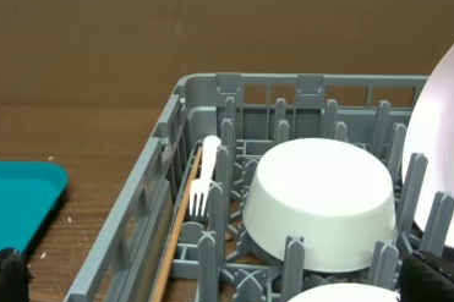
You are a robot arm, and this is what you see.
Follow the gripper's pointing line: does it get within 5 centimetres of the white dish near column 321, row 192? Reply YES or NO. NO
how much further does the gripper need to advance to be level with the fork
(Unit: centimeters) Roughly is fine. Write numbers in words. twenty-two centimetres
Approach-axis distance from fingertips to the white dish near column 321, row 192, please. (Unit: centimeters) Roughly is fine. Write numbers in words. sixteen centimetres
